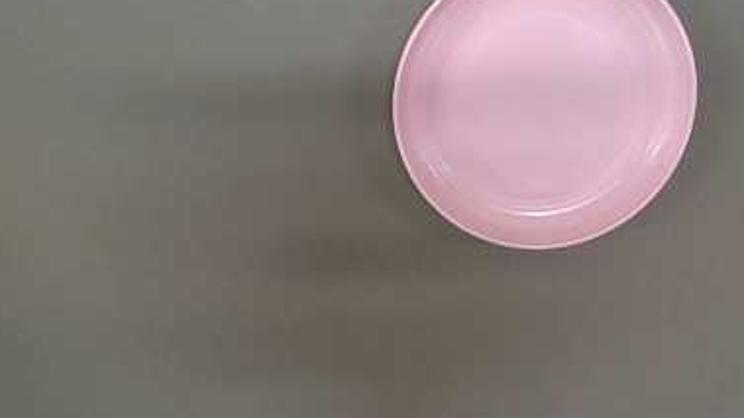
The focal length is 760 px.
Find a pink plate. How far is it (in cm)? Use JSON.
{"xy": [546, 79], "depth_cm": 51.0}
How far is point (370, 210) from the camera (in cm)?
55.1
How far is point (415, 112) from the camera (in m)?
0.51
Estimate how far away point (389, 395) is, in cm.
61.7
